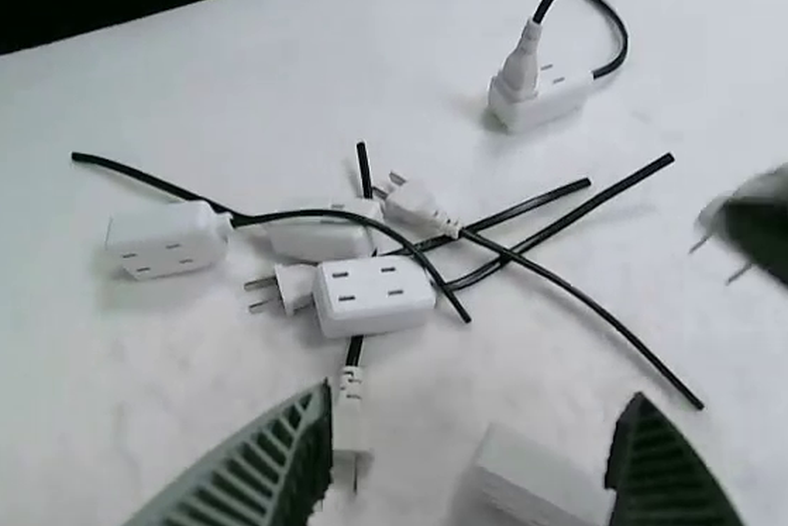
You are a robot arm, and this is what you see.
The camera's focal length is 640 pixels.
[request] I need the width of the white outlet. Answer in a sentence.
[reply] It measures about 33mm.
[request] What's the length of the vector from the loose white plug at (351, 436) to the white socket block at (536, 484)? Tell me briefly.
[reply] Straight line: 73mm.
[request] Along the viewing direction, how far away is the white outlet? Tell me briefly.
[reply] Maybe 264mm.
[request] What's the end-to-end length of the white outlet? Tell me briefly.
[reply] Approximately 51mm.
